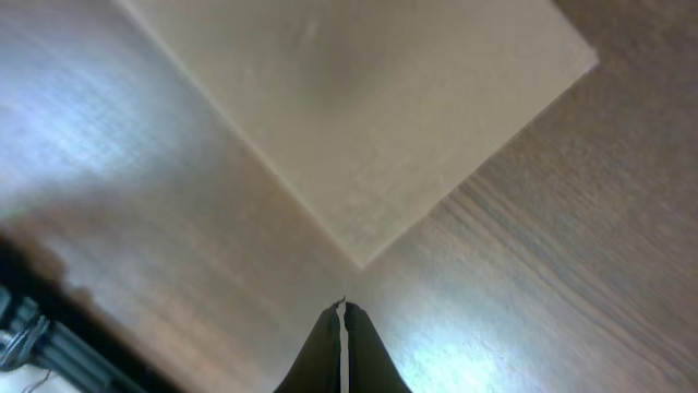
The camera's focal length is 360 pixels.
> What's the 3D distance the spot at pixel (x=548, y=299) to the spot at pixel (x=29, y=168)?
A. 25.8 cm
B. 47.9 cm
B
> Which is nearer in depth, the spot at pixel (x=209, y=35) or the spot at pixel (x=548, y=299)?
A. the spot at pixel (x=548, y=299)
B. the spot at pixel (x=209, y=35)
B
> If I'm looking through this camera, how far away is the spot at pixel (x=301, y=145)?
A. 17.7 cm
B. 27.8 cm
A
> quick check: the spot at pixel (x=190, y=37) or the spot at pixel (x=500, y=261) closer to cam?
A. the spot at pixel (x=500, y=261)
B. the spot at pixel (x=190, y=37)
B
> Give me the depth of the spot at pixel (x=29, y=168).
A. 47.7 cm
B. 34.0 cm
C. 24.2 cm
B
